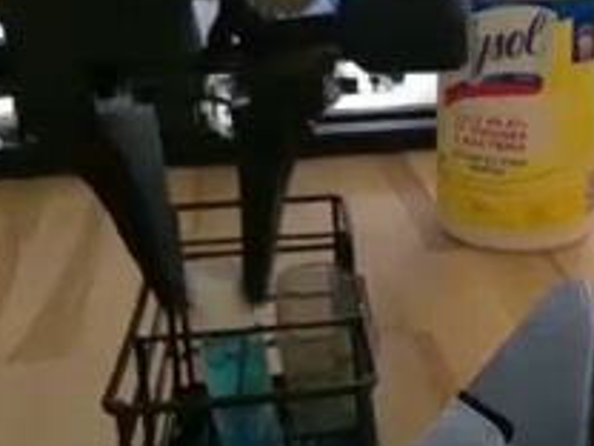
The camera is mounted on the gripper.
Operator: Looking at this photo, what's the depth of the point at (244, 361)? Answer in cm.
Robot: It's roughly 33.7 centimeters from the lens.
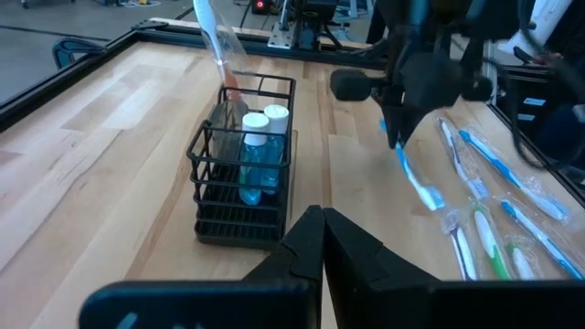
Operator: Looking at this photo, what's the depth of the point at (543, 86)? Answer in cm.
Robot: It's roughly 65.9 centimeters from the lens.
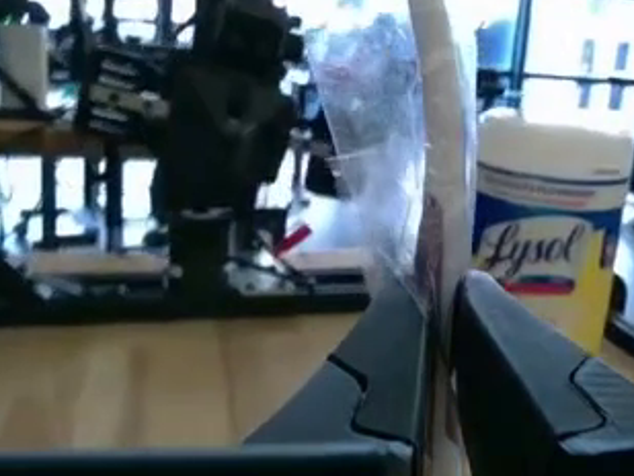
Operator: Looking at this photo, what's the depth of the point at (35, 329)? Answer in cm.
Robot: It's roughly 57.6 centimeters from the lens.
